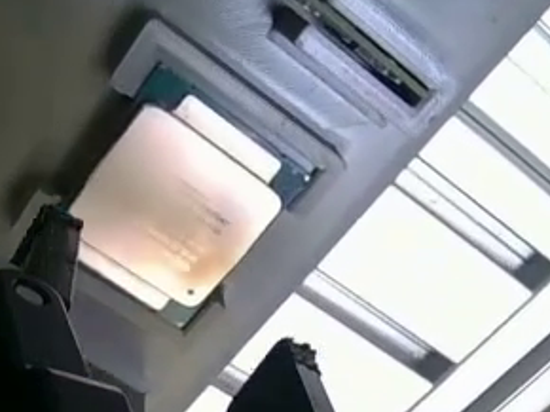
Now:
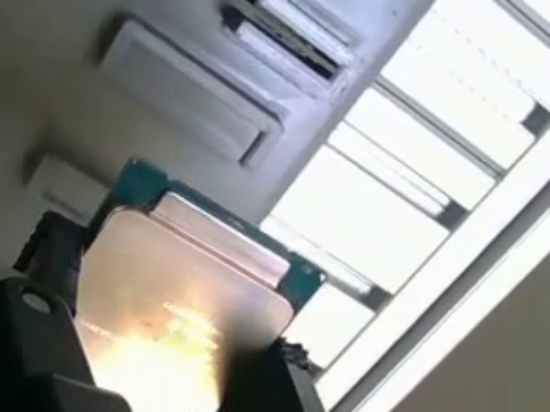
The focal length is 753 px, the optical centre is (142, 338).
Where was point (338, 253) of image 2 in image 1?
[392, 312]
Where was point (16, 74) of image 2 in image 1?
[2, 82]
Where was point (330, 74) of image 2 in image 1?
[418, 99]
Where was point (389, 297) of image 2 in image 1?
[452, 366]
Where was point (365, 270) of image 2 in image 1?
[423, 334]
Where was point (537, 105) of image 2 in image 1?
out of view
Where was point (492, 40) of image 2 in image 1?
out of view
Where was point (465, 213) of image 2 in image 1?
out of view
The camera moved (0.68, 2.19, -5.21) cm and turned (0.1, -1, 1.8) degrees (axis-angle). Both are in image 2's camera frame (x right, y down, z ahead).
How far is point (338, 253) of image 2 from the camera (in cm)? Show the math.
Same point in image 1: (392, 312)
Lens distortion: small
Without the rotation = (392, 312) rotated by (-0.1, 1, -1.8) degrees = (406, 305)
Shift in x = 406 − 338 = 68 px
Pixels from centre = 406 − 142 = 264 px
Depth = (focal length × move right − pixels from centre × move ahead) ÷ shift = (753 × 0.68 − 264 × (-5.21)) ÷ 68 = (512.04 − (-1375.44)) ÷ 68 = 1887.48 ÷ 68 = 27.8 cm
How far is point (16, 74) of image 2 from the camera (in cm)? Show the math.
Same point in image 1: (2, 82)
Lens distortion: small
Without the rotation = (2, 82) rotated by (-0.1, 1, -1.8) degrees = (8, 89)
Shift in y = 89 − 74 = 15 px
Pixels from centre = 89 − 338 = -249 px
Depth = (focal length × move down − pixels from centre × move ahead) ÷ shift = (753 × 2.19 − (-249) × (-5.21)) ÷ 15 = (1649.07 − 1297.29) ÷ 15 = 351.78 ÷ 15 = 23.5 cm
